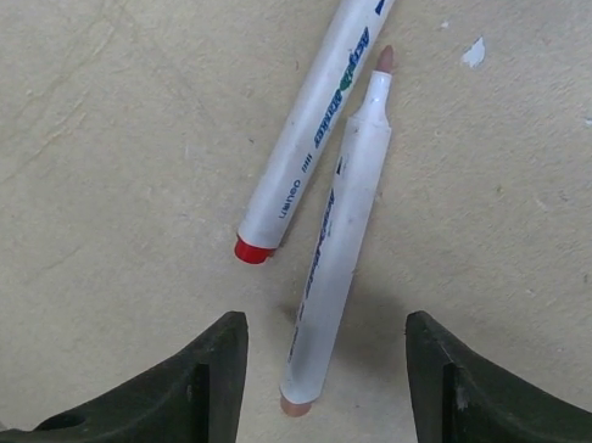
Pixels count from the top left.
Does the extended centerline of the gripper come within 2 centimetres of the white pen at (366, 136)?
no

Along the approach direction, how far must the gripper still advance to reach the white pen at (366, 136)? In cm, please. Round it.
3 centimetres

